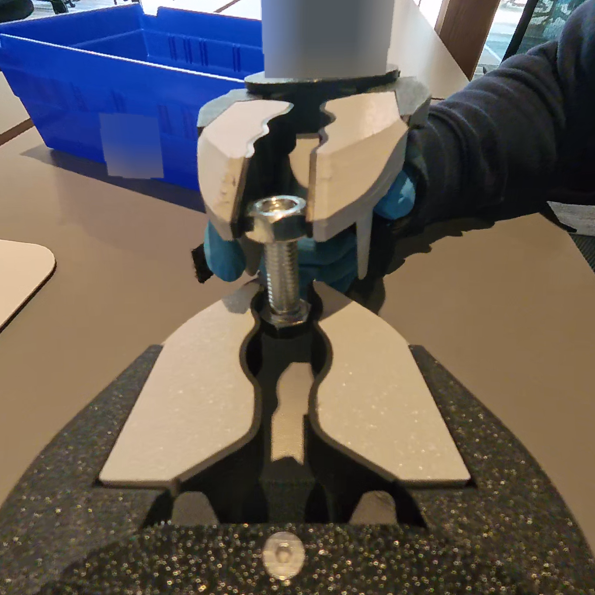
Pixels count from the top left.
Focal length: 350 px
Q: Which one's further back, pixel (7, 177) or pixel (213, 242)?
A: pixel (7, 177)
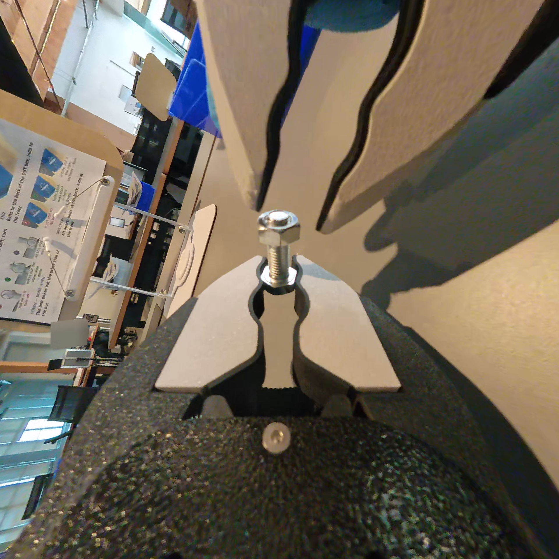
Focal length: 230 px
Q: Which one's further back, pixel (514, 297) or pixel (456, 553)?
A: pixel (514, 297)
